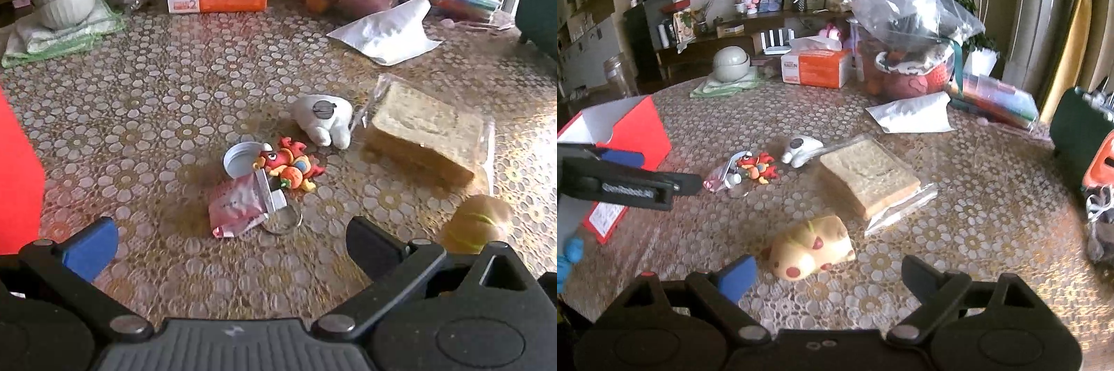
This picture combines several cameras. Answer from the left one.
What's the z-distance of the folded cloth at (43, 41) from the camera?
about 39.2cm
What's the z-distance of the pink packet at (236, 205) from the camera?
about 21.6cm
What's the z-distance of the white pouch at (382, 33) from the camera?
about 38.7cm
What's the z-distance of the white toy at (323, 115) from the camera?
about 27.3cm
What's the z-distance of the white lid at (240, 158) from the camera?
about 26.0cm
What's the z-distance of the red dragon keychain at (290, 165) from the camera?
about 24.5cm
